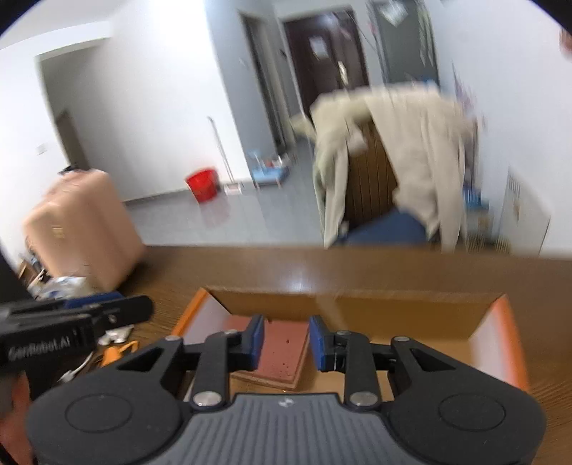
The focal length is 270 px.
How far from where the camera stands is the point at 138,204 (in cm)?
337.1

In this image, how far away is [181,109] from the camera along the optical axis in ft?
7.515

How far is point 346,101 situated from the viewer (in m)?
0.722

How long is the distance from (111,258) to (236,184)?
8.021 feet

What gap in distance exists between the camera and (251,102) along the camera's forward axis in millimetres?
2568

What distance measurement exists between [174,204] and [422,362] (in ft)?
10.537

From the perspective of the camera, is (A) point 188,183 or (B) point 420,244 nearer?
(B) point 420,244

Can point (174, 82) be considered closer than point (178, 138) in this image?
Yes

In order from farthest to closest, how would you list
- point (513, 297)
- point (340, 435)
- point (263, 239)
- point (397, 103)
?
1. point (263, 239)
2. point (397, 103)
3. point (513, 297)
4. point (340, 435)

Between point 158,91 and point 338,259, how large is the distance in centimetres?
290.6

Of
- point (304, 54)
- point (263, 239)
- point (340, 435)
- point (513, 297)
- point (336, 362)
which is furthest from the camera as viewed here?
point (304, 54)

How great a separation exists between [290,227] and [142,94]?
7.583 ft

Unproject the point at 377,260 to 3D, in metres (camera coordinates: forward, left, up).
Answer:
(0.380, -0.133, -0.002)

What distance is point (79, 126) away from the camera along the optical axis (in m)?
2.663

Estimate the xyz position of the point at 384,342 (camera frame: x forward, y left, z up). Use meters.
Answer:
(0.266, -0.105, -0.091)

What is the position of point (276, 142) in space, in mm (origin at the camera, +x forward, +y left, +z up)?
(3259, 142, 1527)

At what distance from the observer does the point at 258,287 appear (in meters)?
0.393

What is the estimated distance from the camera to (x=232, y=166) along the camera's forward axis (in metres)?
2.622

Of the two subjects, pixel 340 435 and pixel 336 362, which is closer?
pixel 340 435

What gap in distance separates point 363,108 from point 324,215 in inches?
15.83

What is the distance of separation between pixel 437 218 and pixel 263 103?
2.837 metres

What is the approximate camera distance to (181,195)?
3098mm

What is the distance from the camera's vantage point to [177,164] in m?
2.772
